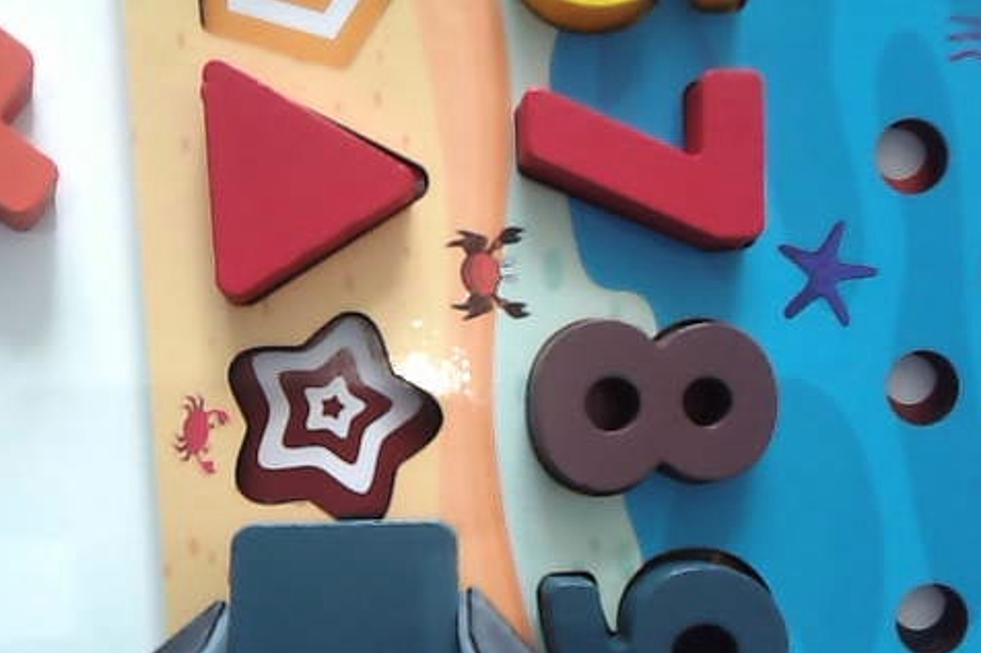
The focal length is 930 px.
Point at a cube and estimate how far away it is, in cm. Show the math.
Location: (347, 639)
Edges: (228, 646), (457, 638)
Apparent size = sqrt((457 - 228)^2 + (646 - 638)^2) = 229 px
Actual size ≈ 2.8 cm
Distance = focal length * actual size / apparent size = 930 * 2.8 / 229 = 11.4 cm
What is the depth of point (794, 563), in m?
0.156
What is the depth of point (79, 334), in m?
0.154
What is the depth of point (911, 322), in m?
0.157
